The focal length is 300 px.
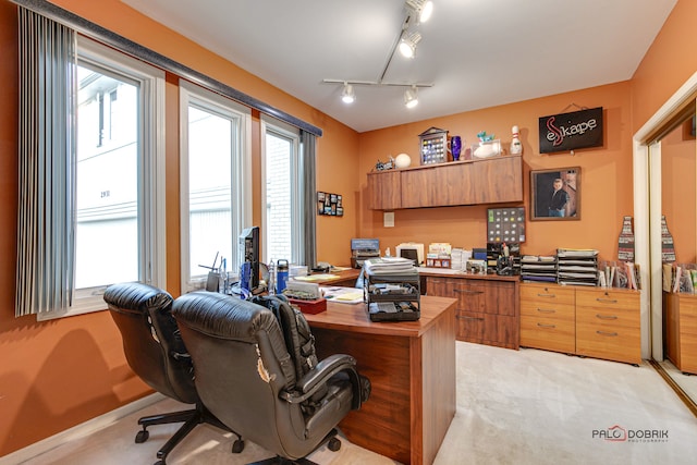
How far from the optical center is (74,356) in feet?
6.35

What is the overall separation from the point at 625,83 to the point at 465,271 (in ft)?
8.61

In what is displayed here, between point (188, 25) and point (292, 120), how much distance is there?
1317 mm

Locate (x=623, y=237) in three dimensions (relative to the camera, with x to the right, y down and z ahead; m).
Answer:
(2.90, 0.06, 3.20)

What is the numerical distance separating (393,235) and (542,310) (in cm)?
214

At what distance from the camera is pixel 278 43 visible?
263 cm

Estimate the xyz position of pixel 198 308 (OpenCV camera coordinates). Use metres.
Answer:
(-0.61, 0.31, 1.23)

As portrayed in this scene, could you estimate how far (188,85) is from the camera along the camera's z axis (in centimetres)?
258

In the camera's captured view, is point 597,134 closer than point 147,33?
No

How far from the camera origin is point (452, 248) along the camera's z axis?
412 centimetres

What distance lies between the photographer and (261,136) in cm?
325

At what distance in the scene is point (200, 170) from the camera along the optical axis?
285cm

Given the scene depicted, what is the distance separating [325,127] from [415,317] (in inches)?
130

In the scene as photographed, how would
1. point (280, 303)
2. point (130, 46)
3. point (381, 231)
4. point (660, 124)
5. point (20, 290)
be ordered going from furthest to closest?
point (381, 231) → point (660, 124) → point (130, 46) → point (20, 290) → point (280, 303)

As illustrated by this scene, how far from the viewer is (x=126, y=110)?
2332mm

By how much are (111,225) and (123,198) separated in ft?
0.72

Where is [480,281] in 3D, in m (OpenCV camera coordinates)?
(1.51, 0.56, 3.47)

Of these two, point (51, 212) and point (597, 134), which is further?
point (597, 134)

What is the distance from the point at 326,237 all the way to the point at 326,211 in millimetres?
367

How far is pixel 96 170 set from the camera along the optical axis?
2.17 metres

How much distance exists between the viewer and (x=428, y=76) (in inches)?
125

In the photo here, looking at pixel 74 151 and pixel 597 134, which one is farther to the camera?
pixel 597 134

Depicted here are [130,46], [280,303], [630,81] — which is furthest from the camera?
[630,81]
